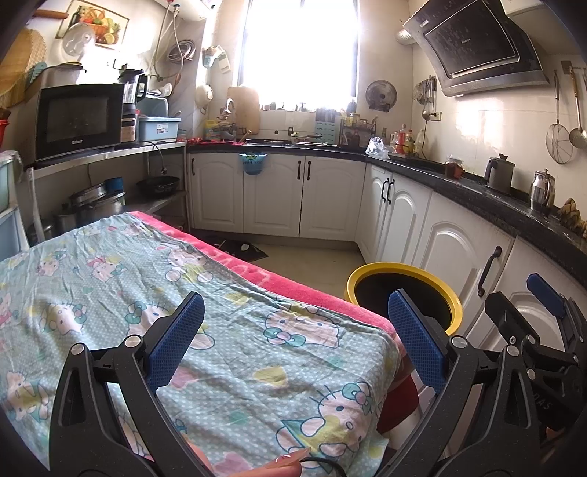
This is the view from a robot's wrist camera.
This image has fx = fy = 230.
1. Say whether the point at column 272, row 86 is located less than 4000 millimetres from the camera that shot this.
Yes.
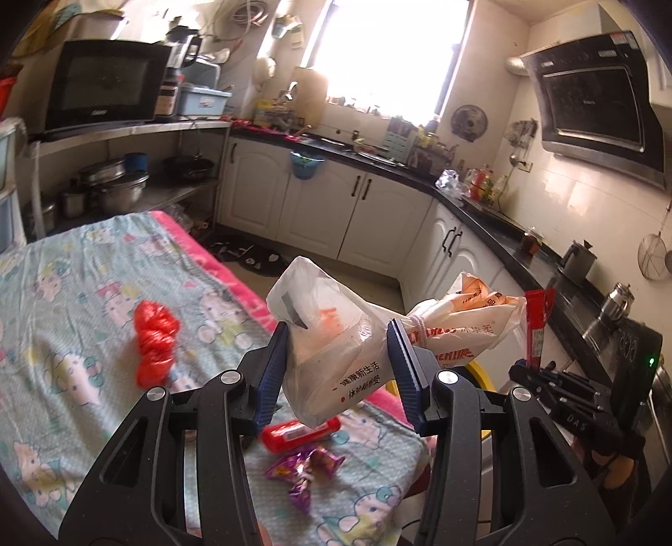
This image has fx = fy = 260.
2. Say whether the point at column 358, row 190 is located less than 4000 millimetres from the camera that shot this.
Yes.
